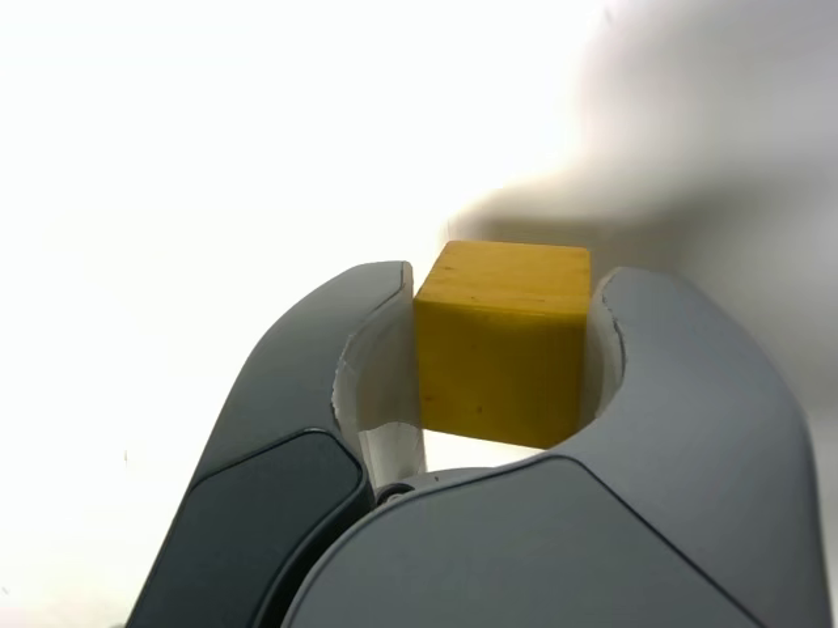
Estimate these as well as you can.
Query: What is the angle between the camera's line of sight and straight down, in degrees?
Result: approximately 31 degrees
